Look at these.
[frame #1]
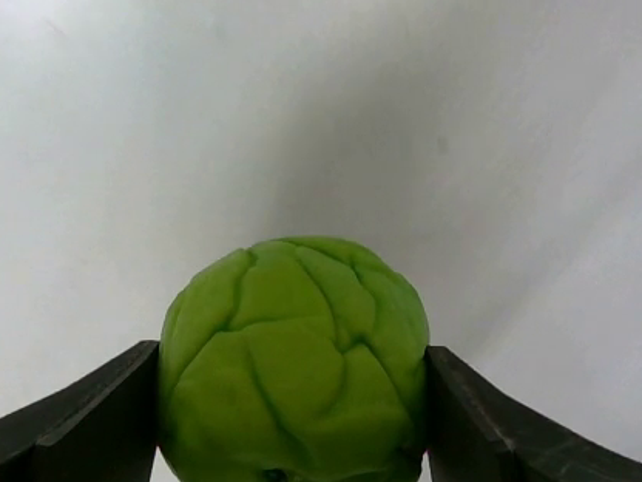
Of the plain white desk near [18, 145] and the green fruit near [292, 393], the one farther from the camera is the plain white desk.
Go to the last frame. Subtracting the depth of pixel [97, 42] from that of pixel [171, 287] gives 4.2 cm.
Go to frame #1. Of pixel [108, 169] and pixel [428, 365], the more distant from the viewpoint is pixel [108, 169].
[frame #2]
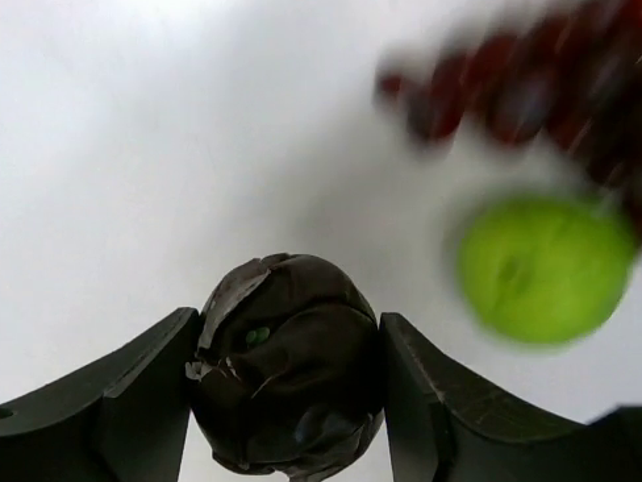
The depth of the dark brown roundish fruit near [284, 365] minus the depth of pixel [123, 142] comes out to -11.2 cm.
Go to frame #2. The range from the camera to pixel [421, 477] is 8.6 cm.
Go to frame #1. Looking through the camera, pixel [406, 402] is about 11.9 cm away.
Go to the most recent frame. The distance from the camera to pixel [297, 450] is 11.6 cm.
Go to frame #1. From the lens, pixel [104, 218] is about 23.3 cm away.
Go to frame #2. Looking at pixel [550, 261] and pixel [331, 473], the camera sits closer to pixel [331, 473].
